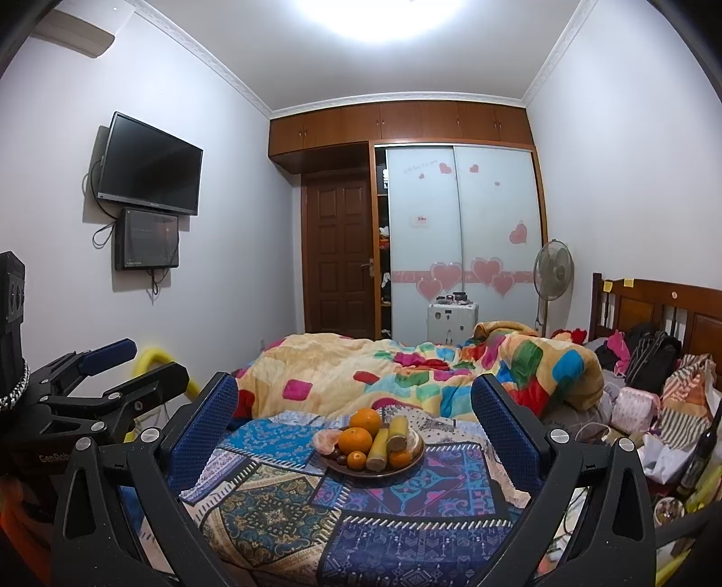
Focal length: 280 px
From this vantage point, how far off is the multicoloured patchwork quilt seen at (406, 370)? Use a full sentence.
From the viewpoint of this photo, the multicoloured patchwork quilt seen at (406, 370) is 1.03 m away.

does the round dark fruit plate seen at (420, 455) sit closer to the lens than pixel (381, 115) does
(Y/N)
Y

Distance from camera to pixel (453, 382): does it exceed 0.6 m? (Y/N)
Y

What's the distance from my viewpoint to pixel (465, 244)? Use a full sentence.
Measured from the camera, pixel (465, 244) is 2.17 m away.

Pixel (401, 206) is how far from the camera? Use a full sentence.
Pixel (401, 206) lies at roughly 2.27 m from the camera.

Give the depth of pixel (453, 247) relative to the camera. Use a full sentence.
The photo places pixel (453, 247) at a depth of 2.20 m.

